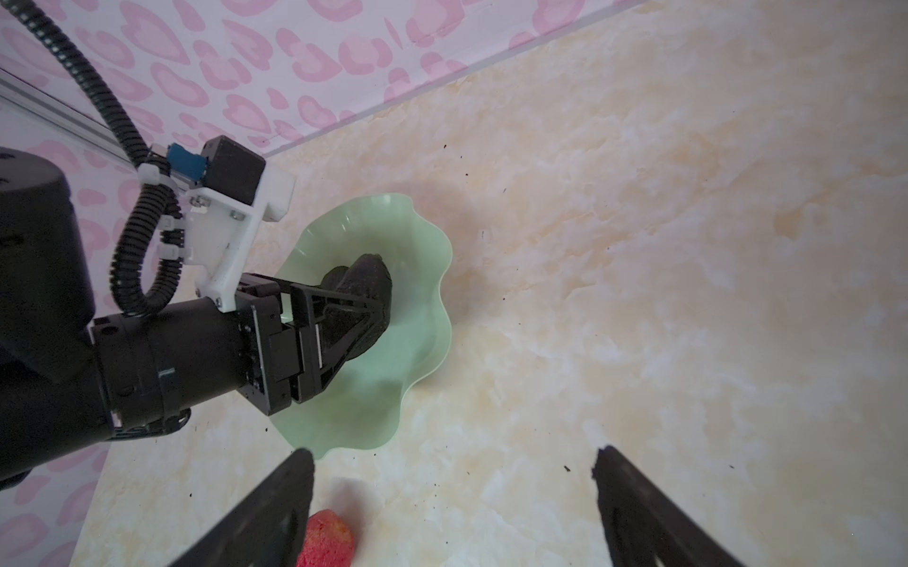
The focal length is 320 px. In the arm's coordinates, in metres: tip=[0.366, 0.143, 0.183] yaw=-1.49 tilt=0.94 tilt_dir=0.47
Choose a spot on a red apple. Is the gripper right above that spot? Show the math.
Red apple: pixel (329, 546)
Spot straight below the gripper: (554, 435)
Error right in the image ~ -0.176 m
Error up in the image ~ -0.077 m
Image right, in the arm's axes = (cos(yaw), sin(yaw)) = (cos(-1.49), sin(-1.49)) = (0.081, -0.997)
Image up, in the arm's axes = (-sin(yaw), cos(yaw)) = (0.997, 0.081)
Move = error right * image right + error up * image up = -0.176 * (0.081, -0.997) + (-0.077) * (0.997, 0.081) = (-0.091, 0.169) m
New position = tip + move = (0.366, 0.143) + (-0.091, 0.169) = (0.275, 0.312) m
Length of the move = sqrt((-0.091)**2 + 0.169**2) = 0.192 m
Lined up (within 0.02 m)? 0.192 >= 0.02, so no
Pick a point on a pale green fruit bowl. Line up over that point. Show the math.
Pale green fruit bowl: pixel (351, 416)
Spot straight below the gripper: (554, 435)
Error right in the image ~ -0.172 m
Error up in the image ~ 0.013 m
Image right, in the arm's axes = (cos(yaw), sin(yaw)) = (cos(-1.49), sin(-1.49)) = (0.081, -0.997)
Image up, in the arm's axes = (-sin(yaw), cos(yaw)) = (0.997, 0.081)
Move = error right * image right + error up * image up = -0.172 * (0.081, -0.997) + 0.013 * (0.997, 0.081) = (-0.001, 0.173) m
New position = tip + move = (0.366, 0.143) + (-0.001, 0.173) = (0.365, 0.316) m
Length of the move = sqrt((-0.001)**2 + 0.173**2) = 0.173 m
Lined up before moving (within 0.02 m)? 0.173 >= 0.02, so no
